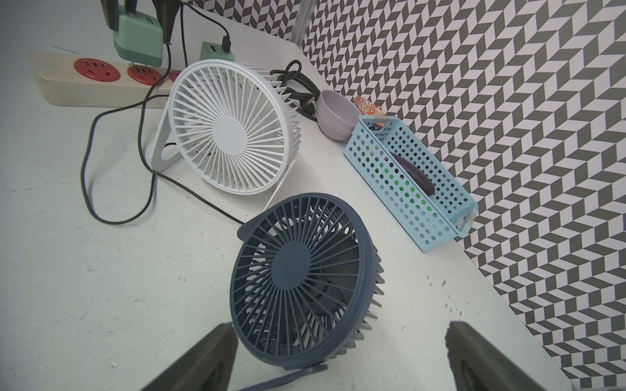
- For the fingers to point straight at the white desk fan, how much horizontal and vertical travel is needed? Reply in plain English.
- The move is 10.3 centimeters left and 6.1 centimeters up.
- What is the remaining forward travel for the fingers to reach the white desk fan? Reply in plain English.
- Close to 17.2 centimeters.
